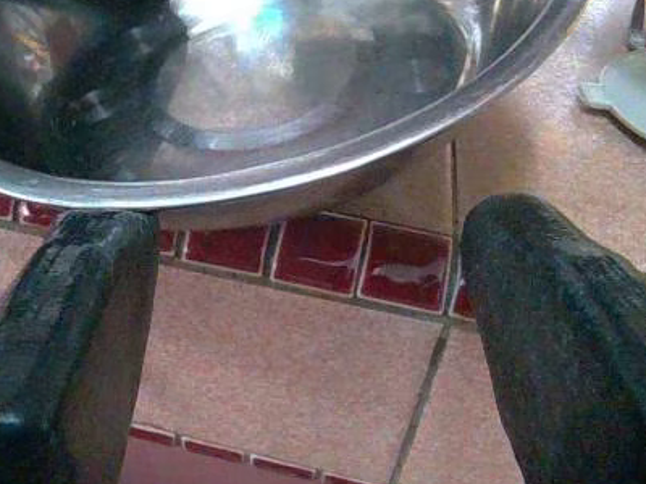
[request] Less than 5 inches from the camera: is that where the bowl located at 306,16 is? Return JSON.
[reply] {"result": false}
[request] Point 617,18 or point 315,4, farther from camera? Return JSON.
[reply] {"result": "point 617,18"}
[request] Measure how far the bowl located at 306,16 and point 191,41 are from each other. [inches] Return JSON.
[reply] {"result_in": 1.4}
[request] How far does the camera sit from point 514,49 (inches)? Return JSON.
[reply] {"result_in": 4.1}
